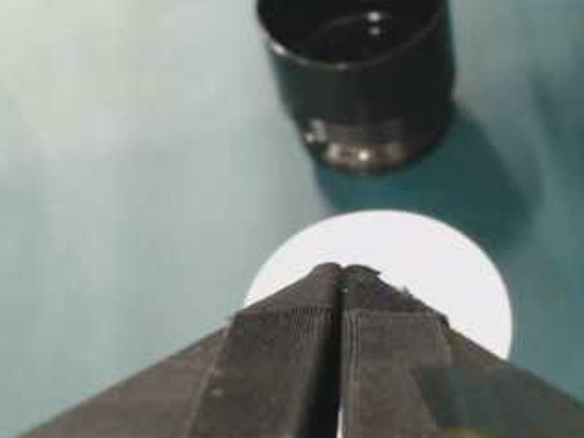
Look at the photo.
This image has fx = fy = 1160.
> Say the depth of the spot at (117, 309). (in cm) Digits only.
44.6
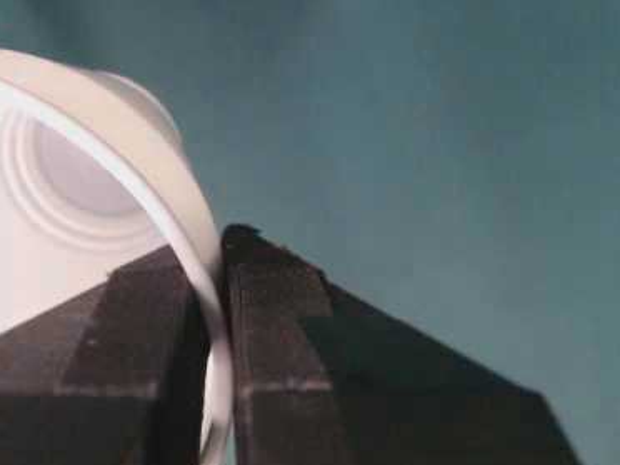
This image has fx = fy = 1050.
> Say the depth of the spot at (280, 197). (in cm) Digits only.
29.6
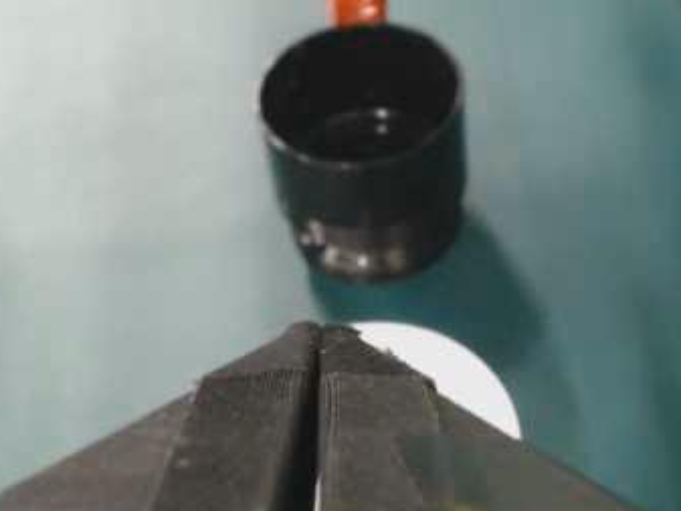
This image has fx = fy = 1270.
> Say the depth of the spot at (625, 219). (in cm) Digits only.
47.4
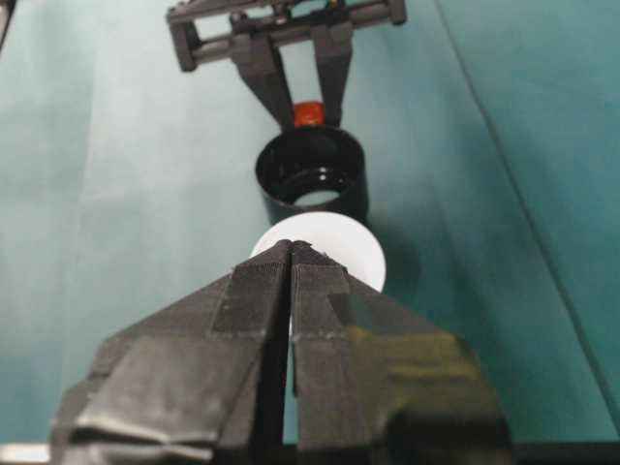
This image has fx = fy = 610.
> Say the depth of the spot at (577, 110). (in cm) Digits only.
48.0
